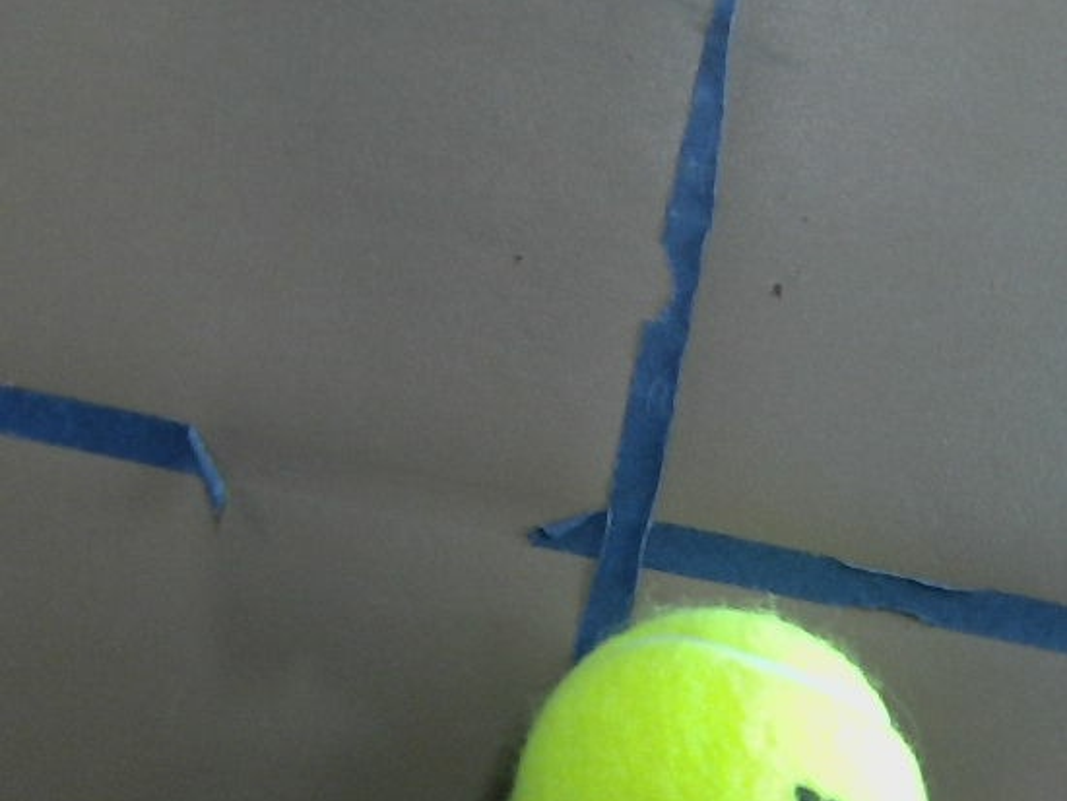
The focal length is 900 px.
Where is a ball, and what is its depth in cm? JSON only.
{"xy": [712, 728], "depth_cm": 12.6}
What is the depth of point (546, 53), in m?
0.193
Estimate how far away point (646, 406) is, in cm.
18.8
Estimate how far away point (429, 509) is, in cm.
18.5
